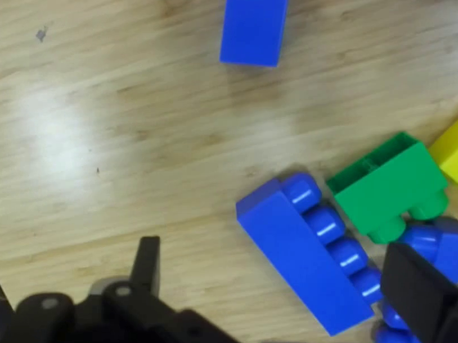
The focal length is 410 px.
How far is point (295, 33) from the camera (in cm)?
26.9
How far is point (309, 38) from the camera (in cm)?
27.0
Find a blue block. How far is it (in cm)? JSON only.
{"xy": [254, 24], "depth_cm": 22.4}
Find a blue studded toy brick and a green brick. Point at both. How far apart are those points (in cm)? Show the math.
Blue studded toy brick: pixel (293, 228), depth ≈ 28.5 cm
Green brick: pixel (394, 183), depth ≈ 26.5 cm
Difference across the image ≈ 6.7 cm
Depth difference = 28.5 − 26.5 = 2.0 cm
Total distance = √(difference across the image² + depth difference²) = √(6.7² + 2.0²) = 7.0 cm
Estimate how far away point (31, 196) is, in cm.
33.4
